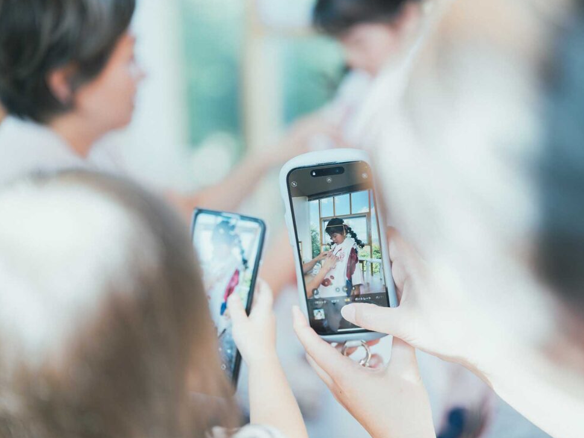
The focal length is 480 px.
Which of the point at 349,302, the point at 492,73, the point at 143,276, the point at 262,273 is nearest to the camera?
the point at 143,276

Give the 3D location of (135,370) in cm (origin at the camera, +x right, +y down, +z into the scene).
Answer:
(-11, 10, 33)

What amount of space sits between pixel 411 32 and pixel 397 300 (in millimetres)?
268

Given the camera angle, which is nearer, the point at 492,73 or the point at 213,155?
the point at 492,73

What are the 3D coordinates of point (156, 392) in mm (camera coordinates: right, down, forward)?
(-94, 121, 336)

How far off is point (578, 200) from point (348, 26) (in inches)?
11.4

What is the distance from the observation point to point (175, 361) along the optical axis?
0.34 m

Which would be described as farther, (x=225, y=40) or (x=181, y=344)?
(x=225, y=40)

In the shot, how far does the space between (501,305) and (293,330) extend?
23 centimetres

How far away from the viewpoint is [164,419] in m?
0.34

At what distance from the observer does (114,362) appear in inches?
12.5

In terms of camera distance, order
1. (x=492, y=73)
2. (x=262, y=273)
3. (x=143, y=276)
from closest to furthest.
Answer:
1. (x=143, y=276)
2. (x=492, y=73)
3. (x=262, y=273)

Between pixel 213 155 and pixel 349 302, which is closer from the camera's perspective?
pixel 349 302

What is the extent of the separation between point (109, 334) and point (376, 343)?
27cm

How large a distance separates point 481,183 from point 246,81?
301 mm

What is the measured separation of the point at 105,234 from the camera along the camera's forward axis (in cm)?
32

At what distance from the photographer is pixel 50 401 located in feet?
1.02

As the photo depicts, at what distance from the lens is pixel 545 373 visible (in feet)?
1.27

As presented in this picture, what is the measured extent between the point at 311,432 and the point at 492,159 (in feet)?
1.15

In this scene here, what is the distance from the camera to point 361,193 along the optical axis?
0.45 metres

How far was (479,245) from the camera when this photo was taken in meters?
0.40

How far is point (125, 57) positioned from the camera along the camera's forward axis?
0.58 m

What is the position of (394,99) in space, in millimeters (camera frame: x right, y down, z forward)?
(104, -121, 486)
